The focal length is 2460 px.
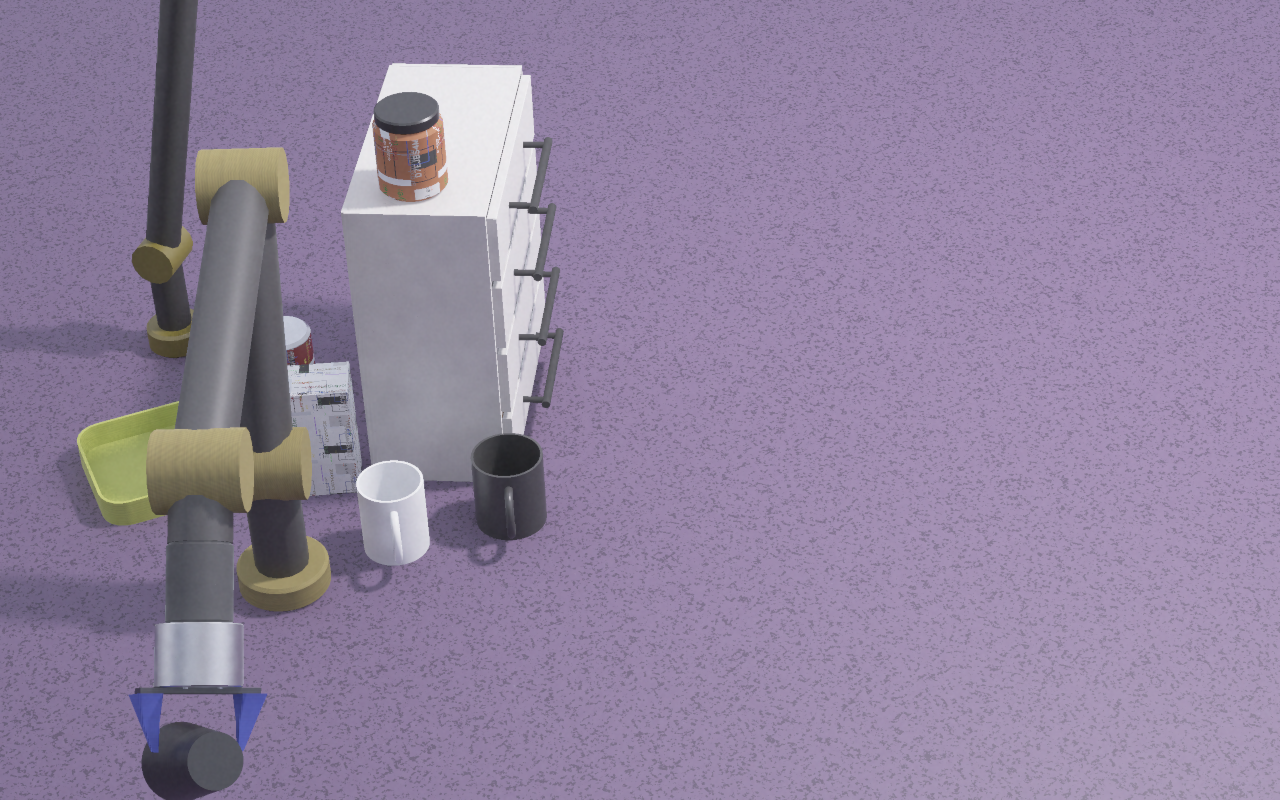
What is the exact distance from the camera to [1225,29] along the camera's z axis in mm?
3899

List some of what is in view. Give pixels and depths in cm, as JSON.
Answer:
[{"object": "jar", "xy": [409, 146], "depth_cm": 278.1}]

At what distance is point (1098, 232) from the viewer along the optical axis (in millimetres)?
3446

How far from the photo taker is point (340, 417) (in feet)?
9.709

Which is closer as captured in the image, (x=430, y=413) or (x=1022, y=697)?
(x=1022, y=697)

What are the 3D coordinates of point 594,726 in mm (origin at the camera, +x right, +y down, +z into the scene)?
(-50, 358, 2695)

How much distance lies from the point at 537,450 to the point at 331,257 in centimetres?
64.9

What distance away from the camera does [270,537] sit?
2817mm

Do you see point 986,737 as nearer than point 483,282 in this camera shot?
Yes

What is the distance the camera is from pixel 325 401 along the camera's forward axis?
2943 millimetres

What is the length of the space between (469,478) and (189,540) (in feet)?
2.402

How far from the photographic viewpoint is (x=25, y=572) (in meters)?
2.930

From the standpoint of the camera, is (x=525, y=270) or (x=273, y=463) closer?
(x=273, y=463)

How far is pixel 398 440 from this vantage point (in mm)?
3012

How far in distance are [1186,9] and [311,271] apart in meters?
1.508

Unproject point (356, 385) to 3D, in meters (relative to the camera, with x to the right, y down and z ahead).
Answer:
(-0.371, -0.019, 3.209)

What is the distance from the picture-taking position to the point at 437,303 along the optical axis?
2.882 metres

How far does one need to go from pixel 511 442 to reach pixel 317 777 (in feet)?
1.692
